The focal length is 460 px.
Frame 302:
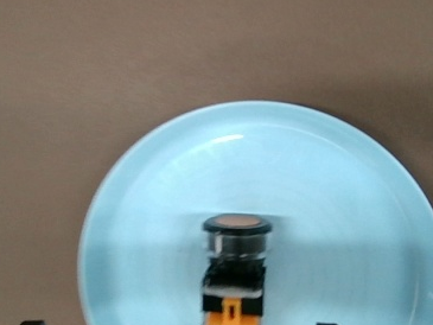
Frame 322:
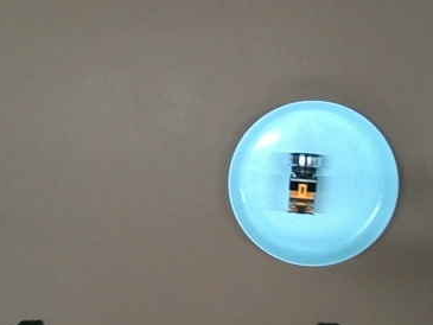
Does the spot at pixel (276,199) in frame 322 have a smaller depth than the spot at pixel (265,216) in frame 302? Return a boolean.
false
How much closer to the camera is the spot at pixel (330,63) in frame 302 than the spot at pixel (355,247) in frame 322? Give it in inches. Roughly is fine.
11 in
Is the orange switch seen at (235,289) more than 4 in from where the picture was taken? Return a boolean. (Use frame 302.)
true
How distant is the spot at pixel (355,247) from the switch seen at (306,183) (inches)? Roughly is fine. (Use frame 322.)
4 in
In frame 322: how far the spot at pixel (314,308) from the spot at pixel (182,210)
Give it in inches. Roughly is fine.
8 in
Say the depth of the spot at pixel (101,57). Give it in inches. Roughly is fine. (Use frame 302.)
10 in
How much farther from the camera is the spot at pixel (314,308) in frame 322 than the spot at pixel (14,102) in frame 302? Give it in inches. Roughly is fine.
11 in
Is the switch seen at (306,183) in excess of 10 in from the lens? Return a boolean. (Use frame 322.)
true
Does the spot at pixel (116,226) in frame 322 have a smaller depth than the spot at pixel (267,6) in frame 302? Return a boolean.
false
